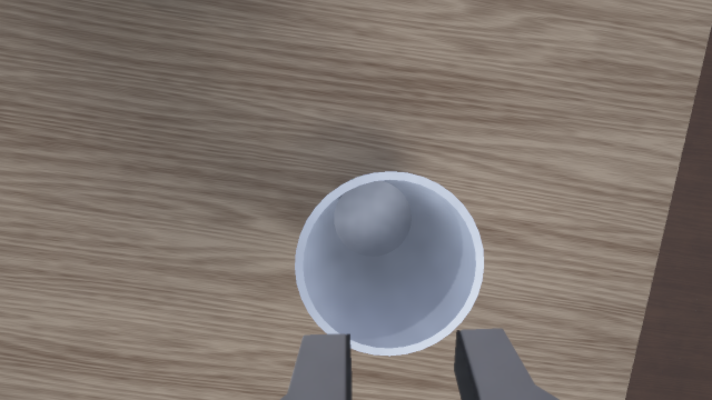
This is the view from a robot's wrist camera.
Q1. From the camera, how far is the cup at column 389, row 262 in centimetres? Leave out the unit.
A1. 28.5

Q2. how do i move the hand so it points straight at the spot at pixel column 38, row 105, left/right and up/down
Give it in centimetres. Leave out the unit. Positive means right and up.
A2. -17.8, +0.2

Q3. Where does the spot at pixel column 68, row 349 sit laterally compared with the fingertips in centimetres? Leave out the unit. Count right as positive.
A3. -17.3

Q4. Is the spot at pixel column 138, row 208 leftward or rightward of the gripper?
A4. left

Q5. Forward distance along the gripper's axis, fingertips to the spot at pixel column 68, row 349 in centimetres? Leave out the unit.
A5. 14.5

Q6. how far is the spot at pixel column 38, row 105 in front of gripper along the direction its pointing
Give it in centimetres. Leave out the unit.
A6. 18.9

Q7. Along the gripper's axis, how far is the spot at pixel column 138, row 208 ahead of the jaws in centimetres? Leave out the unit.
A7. 17.2

